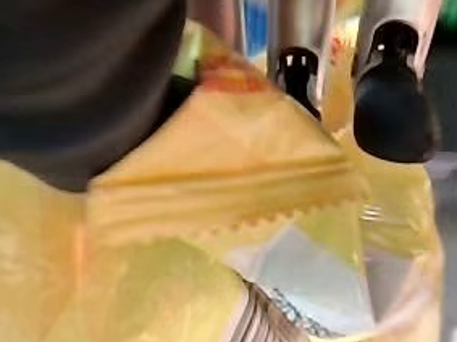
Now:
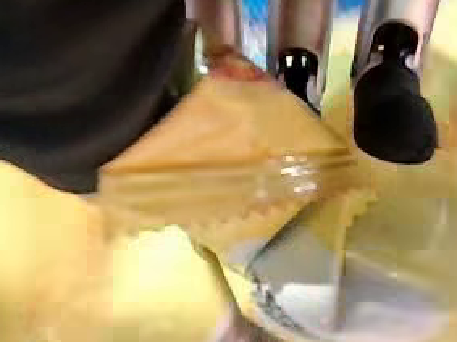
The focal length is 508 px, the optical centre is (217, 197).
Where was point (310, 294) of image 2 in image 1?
moved
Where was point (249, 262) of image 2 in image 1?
moved
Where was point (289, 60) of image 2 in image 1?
on the gripper
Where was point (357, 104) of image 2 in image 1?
on the gripper
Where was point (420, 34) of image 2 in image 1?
on the gripper
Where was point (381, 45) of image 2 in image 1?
on the gripper
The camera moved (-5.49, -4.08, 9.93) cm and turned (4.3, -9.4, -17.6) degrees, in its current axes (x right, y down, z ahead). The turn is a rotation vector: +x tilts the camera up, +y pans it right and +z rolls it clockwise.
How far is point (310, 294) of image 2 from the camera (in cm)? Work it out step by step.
In image 1: it moved, so can't triangulate
Depth by eye ≈ 10.0 cm
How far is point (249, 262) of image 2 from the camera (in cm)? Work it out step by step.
In image 1: it moved, so can't triangulate
Depth by eye ≈ 9.9 cm
